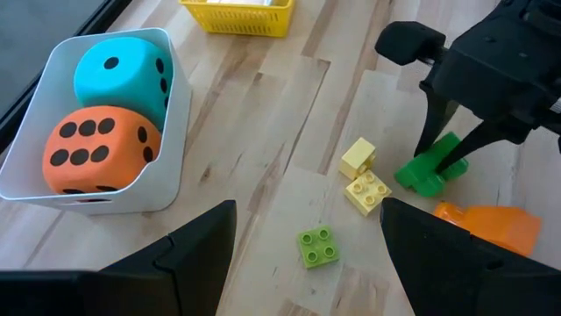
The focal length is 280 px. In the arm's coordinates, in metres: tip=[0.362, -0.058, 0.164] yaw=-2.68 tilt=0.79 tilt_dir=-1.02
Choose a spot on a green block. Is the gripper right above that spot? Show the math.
Green block: at (318, 247)
Going straight down, the gripper lands at: (311, 257)
Error right in the image ≈ 0.007 m
Error up in the image ≈ 0.009 m
Image right, in the arm's axes = (cos(yaw), sin(yaw)) = (cos(-2.68), sin(-2.68)) = (-0.895, -0.445)
Image up, in the arm's axes = (-sin(yaw), cos(yaw)) = (0.445, -0.895)
Move = error right * image right + error up * image up = 0.007 * (-0.895, -0.445) + 0.009 * (0.445, -0.895) = (-0.002, -0.011) m
Goal = tip + move = (0.362, -0.058) + (-0.002, -0.011) = (0.360, -0.069) m
Length of the move = sqrt((-0.002)^2 + (-0.011)^2) = 0.011 m
Lined up (within 0.02 m)? 0.011 < 0.02, so yes
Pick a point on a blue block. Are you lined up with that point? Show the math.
Blue block: at (124, 75)
Going straight down, the gripper lands at: (311, 257)
Error right in the image ≈ -0.181 m
Error up in the image ≈ 0.168 m
Image right, in the arm's axes = (cos(yaw), sin(yaw)) = (cos(-2.68), sin(-2.68)) = (-0.895, -0.445)
Image up, in the arm's axes = (-sin(yaw), cos(yaw)) = (0.445, -0.895)
Move = error right * image right + error up * image up = -0.181 * (-0.895, -0.445) + 0.168 * (0.445, -0.895) = (0.237, -0.070) m
Goal = tip + move = (0.362, -0.058) + (0.237, -0.070) = (0.599, -0.128) m
Length of the move = sqrt(0.237^2 + (-0.070)^2) = 0.247 m
Lined up (within 0.02 m)? 0.247 >= 0.02, so no
